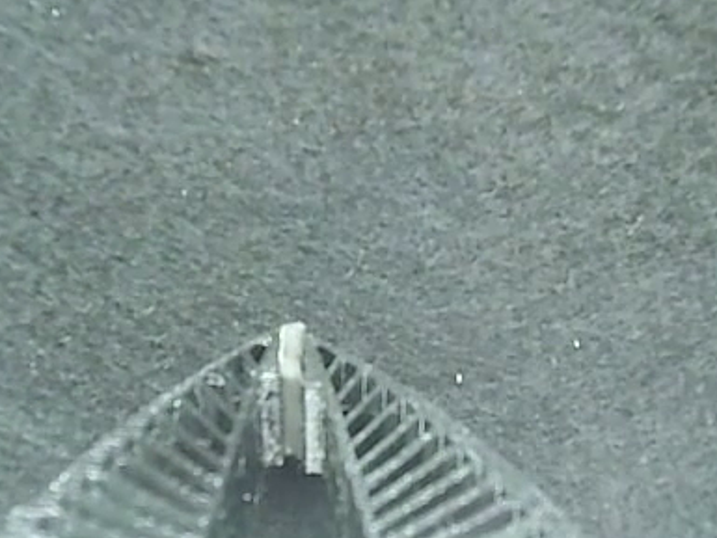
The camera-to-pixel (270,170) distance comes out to 14.0cm.
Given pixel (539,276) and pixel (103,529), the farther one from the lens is pixel (539,276).
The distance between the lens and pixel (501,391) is 14.4cm.
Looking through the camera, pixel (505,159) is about 13.9cm away.
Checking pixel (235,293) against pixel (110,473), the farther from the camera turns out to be pixel (235,293).
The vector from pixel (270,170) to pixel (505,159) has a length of 3.9cm.
